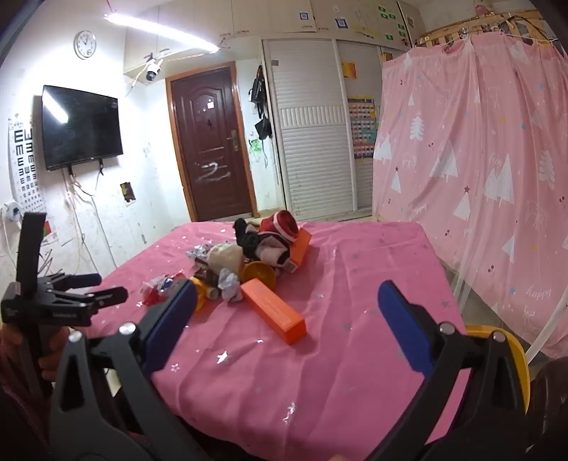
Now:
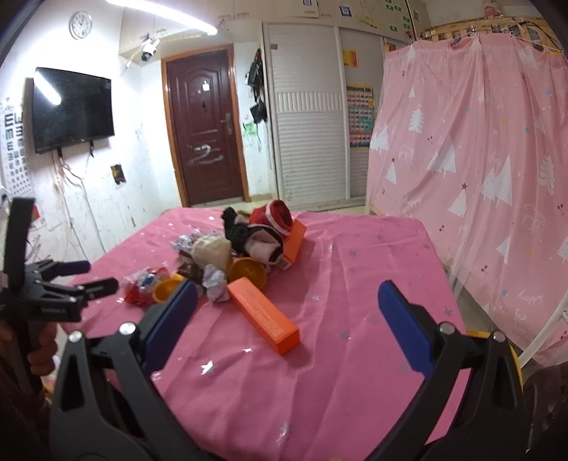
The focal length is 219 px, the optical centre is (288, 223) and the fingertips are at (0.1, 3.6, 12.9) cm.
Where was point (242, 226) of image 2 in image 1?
[253, 234]
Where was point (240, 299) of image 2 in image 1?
[252, 296]
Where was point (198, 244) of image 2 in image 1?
[213, 251]
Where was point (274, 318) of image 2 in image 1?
[283, 311]
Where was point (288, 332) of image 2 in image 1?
[295, 321]
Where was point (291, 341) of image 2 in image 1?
[299, 331]
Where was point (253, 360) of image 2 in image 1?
[264, 349]
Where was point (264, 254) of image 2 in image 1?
[273, 257]
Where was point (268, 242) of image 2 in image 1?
[276, 246]
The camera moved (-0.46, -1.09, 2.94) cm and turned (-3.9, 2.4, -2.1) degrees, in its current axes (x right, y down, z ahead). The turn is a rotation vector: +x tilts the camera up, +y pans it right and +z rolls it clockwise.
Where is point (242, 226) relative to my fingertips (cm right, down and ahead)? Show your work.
Match in image 1: (253, 234)
Lens distortion: small
Corrected for the turn = (253, 234) rotated by (3.9, -2.4, 2.1) degrees = (243, 218)
Shift in y = 218 - 226 = -8 px, too small to triangulate
Estimated depth ≈ 26.2 cm
Right of the camera = (x - centre x) × depth / focal length = (242 - 288) × 26.2 / 219 = -5.5 cm
Down from the camera = (y - centre y) × depth / focal length = (226 - 223) × 26.2 / 219 = 0.4 cm
From the fingertips = (right, down, depth) - fingertips = (-5.5, 0.4, 26.2) - (0.1, 3.6, 12.9) = (-5.6, -3.2, 13.3) cm
Between the fingers? no
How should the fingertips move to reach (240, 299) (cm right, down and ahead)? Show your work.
Match in image 1: (252, 296)
Lens distortion: small
Corrected for the turn = (252, 296) rotated by (3.9, -2.4, 2.1) degrees = (241, 279)
Shift in y = 279 - 299 = -20 px
Pixels from centre = 279 - 223 = 56 px
Depth = (focal length × move down - pixels from centre × move ahead) / shift = (219 × (-1.09) - 56 × 2.94) / (-20) = (-238.71 - 164.64) / (-20) = -403.35 / (-20) = 20.2 cm
Right of the camera ≈ -4.7 cm
Down from the camera ≈ 7.4 cm
From the fingertips = (right, down, depth) - fingertips = (-4.7, 7.4, 20.2) - (0.1, 3.6, 12.9) = (-4.8, 3.8, 7.3) cm
Between the fingers? no
